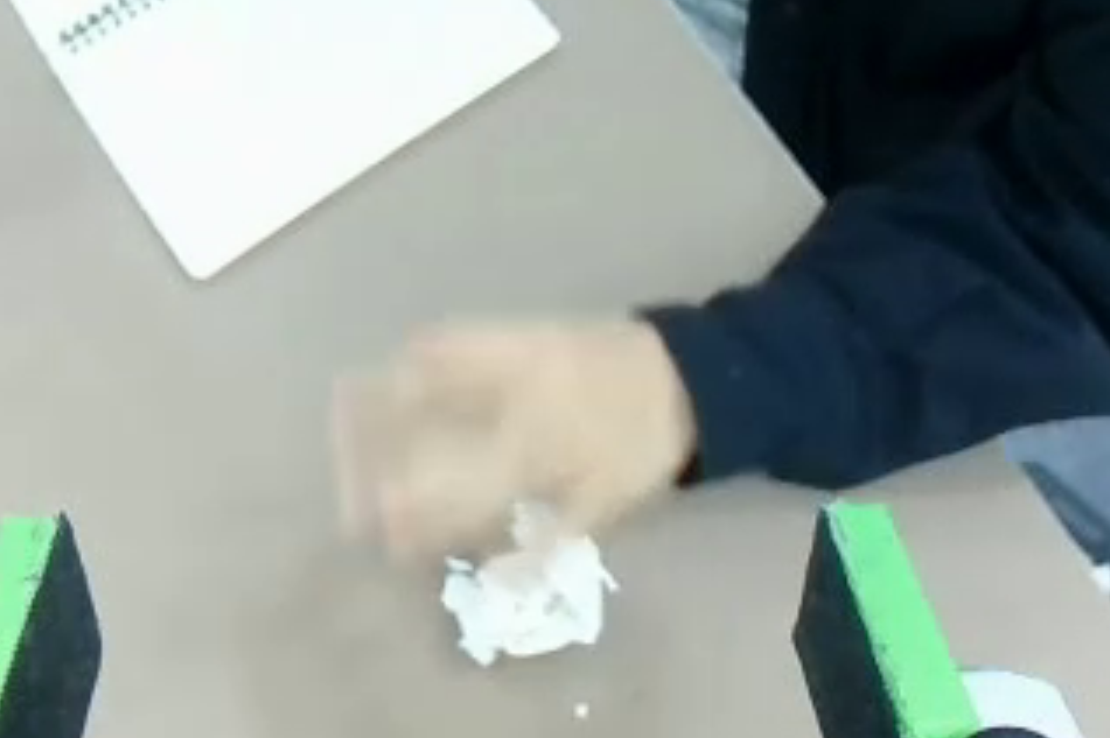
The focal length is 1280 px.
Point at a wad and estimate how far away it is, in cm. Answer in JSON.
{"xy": [530, 599], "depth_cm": 52.5}
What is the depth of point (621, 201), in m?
0.592
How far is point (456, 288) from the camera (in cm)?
57.1
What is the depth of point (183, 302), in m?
0.557
